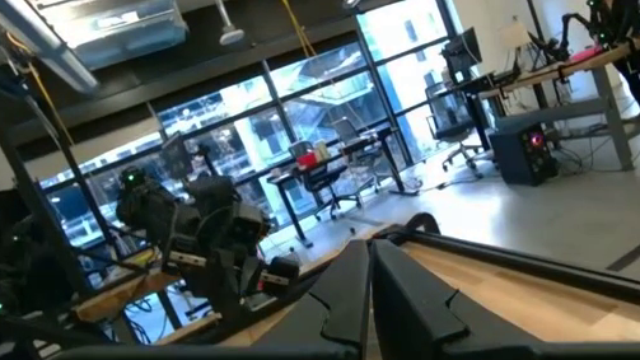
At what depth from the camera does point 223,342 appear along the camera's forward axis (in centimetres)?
70.7

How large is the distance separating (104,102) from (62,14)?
0.871 meters

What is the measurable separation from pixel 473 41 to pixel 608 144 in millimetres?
1740

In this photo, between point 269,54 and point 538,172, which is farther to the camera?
point 269,54

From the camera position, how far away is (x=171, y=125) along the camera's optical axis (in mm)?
4430

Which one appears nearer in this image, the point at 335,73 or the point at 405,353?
the point at 405,353

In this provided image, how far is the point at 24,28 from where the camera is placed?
319.0cm

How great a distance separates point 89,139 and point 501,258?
4.425 metres

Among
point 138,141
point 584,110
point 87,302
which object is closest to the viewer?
point 87,302

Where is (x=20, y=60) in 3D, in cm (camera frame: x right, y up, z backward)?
(-271.3, 108.4, -389.3)

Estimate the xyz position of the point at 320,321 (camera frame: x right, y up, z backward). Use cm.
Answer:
(0.0, -2.2, -6.3)

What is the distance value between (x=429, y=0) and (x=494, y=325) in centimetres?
582.3

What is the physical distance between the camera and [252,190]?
458.8cm

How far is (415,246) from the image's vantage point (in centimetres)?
81.7

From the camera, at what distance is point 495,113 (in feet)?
14.381

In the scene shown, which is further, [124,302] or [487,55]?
[487,55]

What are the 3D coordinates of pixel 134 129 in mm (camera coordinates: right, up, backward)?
(-1884, 514, -4300)

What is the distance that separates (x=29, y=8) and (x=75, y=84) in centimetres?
97.5

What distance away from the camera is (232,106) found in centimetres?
461.0

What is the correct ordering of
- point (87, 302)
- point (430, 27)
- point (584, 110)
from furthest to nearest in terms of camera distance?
point (430, 27)
point (584, 110)
point (87, 302)

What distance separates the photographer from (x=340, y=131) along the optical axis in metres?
4.922

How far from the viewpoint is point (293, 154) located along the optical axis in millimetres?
4705

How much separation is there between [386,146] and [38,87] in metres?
3.622
